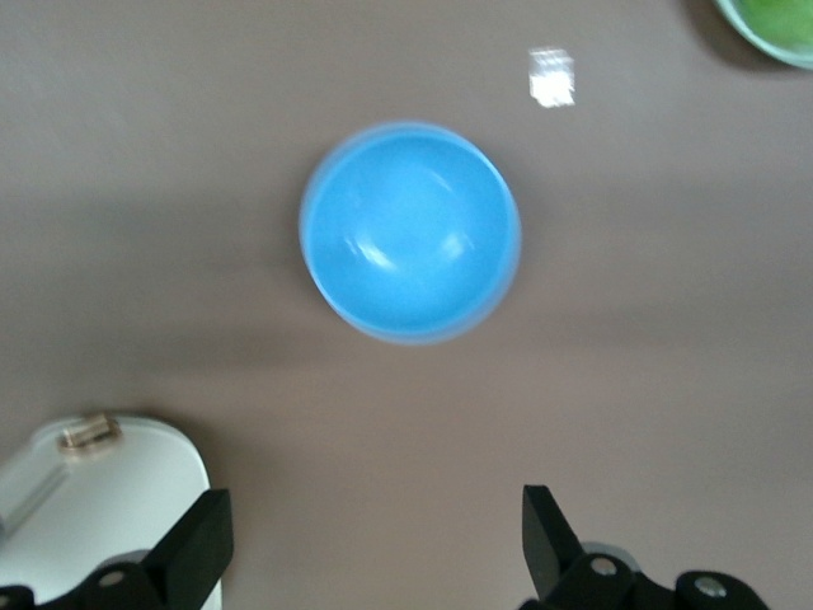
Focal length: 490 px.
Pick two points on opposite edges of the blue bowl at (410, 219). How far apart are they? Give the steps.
Real size ≈ 13.6 cm
Opposite edges: (315, 280), (506, 184)
Size in the image = √((506 − 315)² + (280 − 184)²) = 214 px
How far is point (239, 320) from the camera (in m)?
0.379
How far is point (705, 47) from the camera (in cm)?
33.5
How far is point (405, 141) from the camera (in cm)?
31.5
